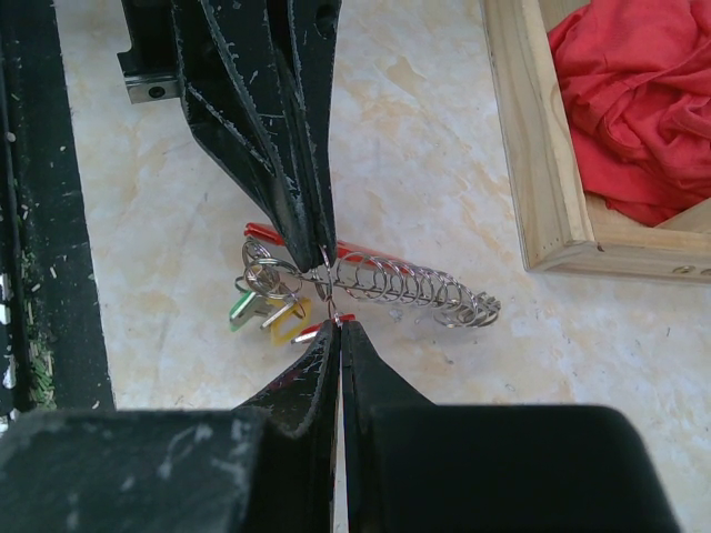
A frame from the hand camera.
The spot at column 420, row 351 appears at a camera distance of 27 centimeters.
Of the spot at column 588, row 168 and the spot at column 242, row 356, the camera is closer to the spot at column 242, row 356.
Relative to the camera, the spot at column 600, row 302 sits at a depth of 31 centimeters.
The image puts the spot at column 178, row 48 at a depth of 14 centimeters.
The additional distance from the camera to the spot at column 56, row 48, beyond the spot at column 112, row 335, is 6 centimeters.
